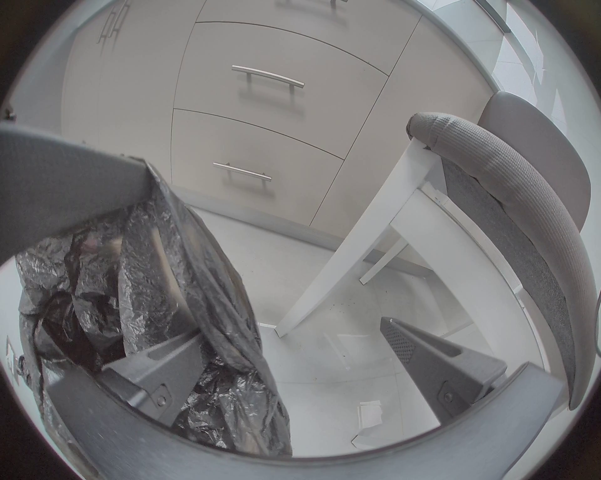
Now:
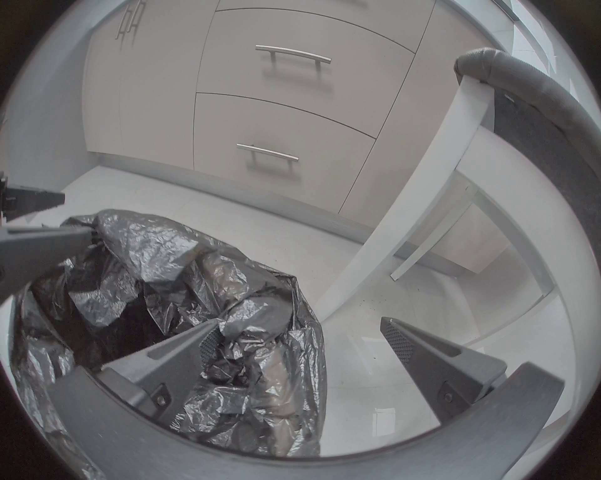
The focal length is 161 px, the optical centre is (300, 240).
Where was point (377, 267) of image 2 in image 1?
[332, 288]
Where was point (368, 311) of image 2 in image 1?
[337, 314]
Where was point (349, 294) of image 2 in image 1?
[313, 307]
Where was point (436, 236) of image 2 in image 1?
[399, 246]
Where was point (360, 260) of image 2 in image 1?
[319, 283]
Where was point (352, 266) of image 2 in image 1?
[314, 286]
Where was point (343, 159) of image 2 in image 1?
[313, 178]
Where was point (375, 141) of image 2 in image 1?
[343, 162]
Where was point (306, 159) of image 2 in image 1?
[279, 177]
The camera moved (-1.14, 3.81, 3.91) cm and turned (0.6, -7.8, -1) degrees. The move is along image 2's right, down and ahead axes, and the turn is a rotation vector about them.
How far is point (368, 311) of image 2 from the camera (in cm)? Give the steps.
Same point in image 1: (337, 314)
Lens distortion: too large to triangulate
Estimated depth ≈ 38.9 cm
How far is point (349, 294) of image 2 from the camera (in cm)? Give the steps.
Same point in image 1: (313, 307)
Lens distortion: small
Without the rotation = (313, 307) rotated by (-0.6, 7.8, 1) degrees = (334, 311)
Shift in y = 311 − 294 = 17 px
Pixels from centre = 311 − 240 = 71 px
Depth = (focal length × move down − pixels from centre × move ahead) ÷ shift = (161 × 3.81 − 71 × 3.91) ÷ 17 = (613.41 − 277.61) ÷ 17 = 335.8 ÷ 17 = 19.8 cm
